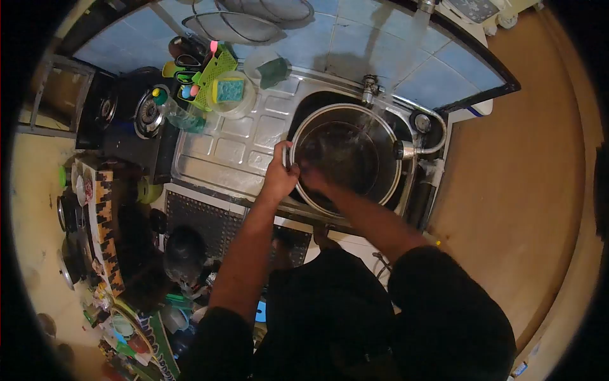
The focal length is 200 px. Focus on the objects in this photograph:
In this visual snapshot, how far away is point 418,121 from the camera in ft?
1.684

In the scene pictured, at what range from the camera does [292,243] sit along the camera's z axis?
126.9 centimetres

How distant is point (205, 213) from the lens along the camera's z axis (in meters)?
1.250

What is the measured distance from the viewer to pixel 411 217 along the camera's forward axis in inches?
20.37

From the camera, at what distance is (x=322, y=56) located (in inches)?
16.13

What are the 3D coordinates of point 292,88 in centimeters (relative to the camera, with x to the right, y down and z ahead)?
(-5.5, -30.0, 51.2)

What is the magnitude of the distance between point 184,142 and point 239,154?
0.650 ft

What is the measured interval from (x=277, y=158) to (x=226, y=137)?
0.214 m

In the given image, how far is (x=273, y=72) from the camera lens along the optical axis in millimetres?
416

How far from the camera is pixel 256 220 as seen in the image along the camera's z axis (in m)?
0.365

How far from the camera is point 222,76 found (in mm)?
429

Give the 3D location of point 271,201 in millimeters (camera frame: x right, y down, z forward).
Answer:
(-80, 20, 398)

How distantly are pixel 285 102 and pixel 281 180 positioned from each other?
0.258m

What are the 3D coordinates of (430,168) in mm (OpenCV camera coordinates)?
(325, -62, 460)

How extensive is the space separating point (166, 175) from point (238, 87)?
0.348m

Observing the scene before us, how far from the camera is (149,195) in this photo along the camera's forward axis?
1.085 metres

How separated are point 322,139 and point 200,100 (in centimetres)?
42.1

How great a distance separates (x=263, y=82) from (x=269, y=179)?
25.2 cm
